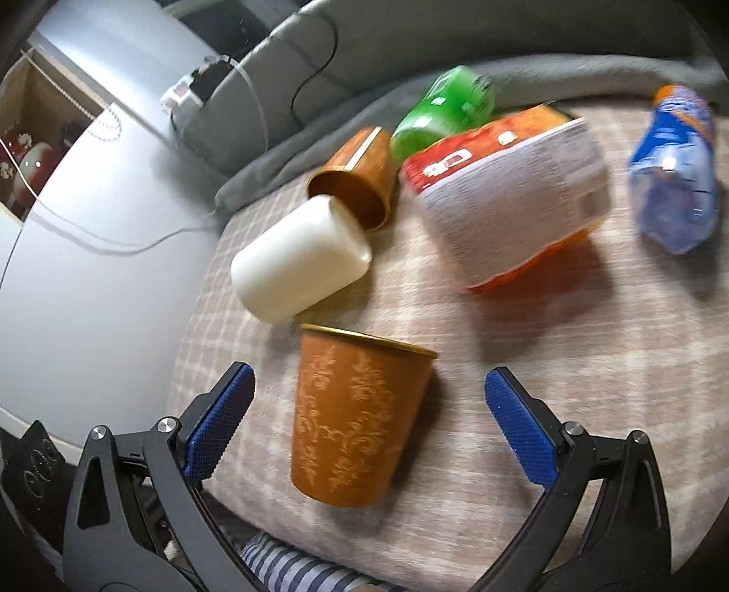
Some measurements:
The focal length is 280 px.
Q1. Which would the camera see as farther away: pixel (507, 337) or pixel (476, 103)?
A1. Pixel (476, 103).

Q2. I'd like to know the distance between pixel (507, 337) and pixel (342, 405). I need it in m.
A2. About 0.095 m.

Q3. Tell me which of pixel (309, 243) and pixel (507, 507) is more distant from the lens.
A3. Pixel (309, 243).

